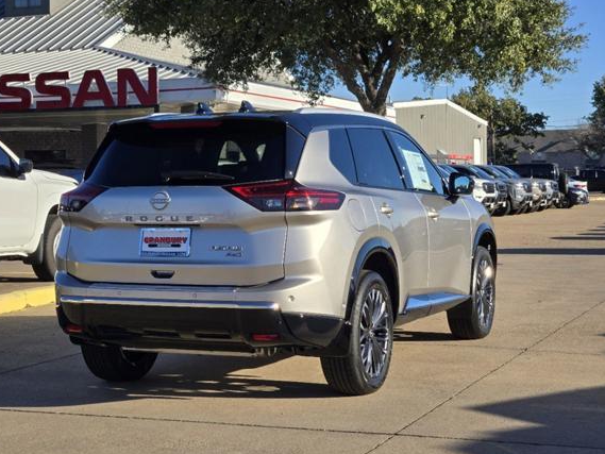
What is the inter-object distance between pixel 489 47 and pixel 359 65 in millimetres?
3758

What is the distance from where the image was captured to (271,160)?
6623 mm

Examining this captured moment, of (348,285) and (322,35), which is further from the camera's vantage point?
(322,35)

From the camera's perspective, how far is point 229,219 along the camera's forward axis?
21.1ft

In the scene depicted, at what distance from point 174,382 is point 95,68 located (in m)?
27.1

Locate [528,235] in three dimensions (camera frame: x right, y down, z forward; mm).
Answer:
(5032, 189, 24069)

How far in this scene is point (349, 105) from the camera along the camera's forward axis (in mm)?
36579

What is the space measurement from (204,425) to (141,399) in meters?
0.97

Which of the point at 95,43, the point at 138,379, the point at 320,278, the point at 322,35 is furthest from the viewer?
the point at 95,43

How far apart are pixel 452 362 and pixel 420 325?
192 centimetres

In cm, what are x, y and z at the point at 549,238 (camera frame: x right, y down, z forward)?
(516, 24, 2265)

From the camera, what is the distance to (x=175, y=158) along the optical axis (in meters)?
6.86

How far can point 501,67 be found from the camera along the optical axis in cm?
2780

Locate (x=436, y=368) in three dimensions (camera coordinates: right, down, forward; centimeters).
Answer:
(100, 106, 810)

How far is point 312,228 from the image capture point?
647cm

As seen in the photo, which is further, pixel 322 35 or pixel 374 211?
pixel 322 35

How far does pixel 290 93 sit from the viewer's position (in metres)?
32.8

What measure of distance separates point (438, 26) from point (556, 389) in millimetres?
19409

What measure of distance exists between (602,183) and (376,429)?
194ft

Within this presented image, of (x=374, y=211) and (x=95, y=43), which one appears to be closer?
(x=374, y=211)

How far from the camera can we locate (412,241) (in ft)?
25.5

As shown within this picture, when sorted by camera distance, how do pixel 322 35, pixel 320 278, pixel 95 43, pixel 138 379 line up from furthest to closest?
1. pixel 95 43
2. pixel 322 35
3. pixel 138 379
4. pixel 320 278

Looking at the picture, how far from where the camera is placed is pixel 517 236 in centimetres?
2380
